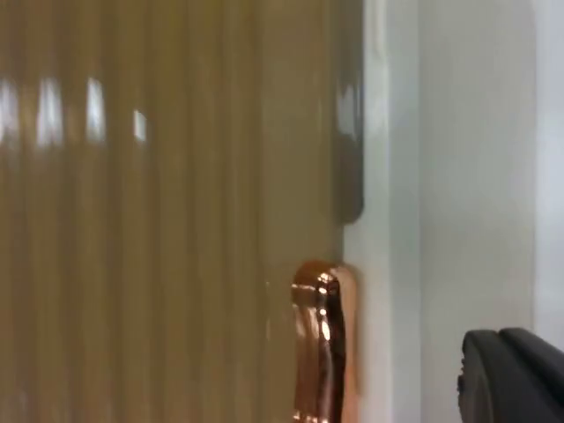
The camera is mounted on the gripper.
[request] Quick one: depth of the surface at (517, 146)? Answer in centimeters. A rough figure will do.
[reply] It's roughly 20 cm from the lens.
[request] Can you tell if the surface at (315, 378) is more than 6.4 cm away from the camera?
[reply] yes
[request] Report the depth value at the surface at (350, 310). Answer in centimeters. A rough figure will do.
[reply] I'd estimate 14 cm.
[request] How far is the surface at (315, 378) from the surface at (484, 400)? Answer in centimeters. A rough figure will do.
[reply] I get 5 cm.
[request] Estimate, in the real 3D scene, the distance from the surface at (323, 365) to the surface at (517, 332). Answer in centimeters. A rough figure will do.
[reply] Roughly 5 cm.
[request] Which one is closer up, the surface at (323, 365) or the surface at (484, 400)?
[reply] Should be the surface at (484, 400).
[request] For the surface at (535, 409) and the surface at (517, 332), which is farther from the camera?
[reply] Probably the surface at (517, 332).
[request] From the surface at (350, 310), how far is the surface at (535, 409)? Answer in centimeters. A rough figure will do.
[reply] Roughly 6 cm.
